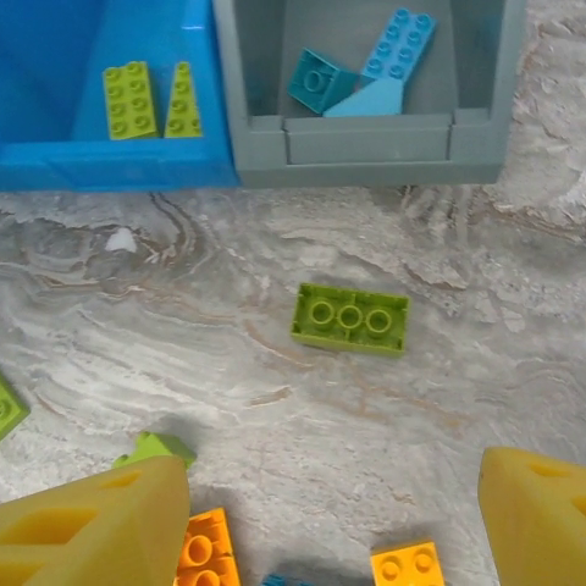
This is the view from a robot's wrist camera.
between the grey bin at pixel column 449, row 137 and the blue bin at pixel column 21, row 64, the one farther from the fingertips is the blue bin.
In this photo, the way the blue brick at pixel column 405, row 37 must go, left or right, to reach the blue bin at pixel column 21, row 64 is left.
Sliding the blue brick at pixel column 405, row 37 over to the grey bin at pixel column 449, row 137 would move it in the image in this vertical direction: down.
